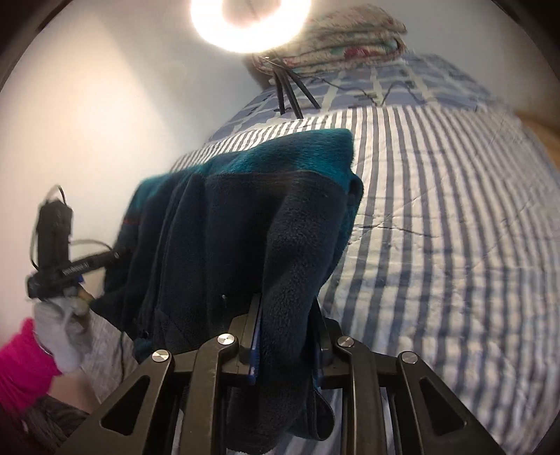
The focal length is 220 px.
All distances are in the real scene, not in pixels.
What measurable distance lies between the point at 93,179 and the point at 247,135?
0.449 m

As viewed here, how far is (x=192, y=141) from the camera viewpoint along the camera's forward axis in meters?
0.675

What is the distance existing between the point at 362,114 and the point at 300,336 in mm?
433

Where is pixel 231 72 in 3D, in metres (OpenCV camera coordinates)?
(-0.192, -0.742, 0.736)

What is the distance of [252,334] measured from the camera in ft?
0.262

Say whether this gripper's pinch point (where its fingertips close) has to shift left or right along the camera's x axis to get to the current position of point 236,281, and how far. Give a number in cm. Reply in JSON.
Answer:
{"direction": "left", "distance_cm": 2.4}

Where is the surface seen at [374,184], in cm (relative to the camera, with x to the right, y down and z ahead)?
(12.3, -6.9, 24.3)

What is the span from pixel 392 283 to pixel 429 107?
0.401 meters

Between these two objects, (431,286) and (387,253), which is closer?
(431,286)

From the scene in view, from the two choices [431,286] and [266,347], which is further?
[431,286]

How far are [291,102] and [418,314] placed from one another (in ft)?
1.641

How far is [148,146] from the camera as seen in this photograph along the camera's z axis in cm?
54.5

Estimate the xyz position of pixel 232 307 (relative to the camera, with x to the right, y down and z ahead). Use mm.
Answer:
(-26, 41, 126)

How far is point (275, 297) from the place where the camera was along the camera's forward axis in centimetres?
8.8

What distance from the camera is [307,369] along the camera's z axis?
0.082 metres

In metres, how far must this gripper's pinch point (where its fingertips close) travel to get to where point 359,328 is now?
0.084

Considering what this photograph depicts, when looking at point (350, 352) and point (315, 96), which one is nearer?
point (350, 352)

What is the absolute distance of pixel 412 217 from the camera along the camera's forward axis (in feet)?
0.634

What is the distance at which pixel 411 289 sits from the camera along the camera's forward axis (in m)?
0.155

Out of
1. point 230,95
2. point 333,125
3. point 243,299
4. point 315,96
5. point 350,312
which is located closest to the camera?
point 243,299

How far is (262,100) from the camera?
30.17 inches

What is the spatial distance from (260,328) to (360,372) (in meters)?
0.046

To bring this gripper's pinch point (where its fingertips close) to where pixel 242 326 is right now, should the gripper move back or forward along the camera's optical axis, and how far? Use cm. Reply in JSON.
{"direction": "back", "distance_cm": 4.2}

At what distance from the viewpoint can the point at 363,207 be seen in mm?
231

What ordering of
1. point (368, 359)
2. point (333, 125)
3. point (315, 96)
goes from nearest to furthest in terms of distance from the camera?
point (368, 359), point (333, 125), point (315, 96)

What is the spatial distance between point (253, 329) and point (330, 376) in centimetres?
3.6

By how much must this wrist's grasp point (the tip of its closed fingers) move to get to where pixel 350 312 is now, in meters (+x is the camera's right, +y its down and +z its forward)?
(0.064, 0.026, 0.043)
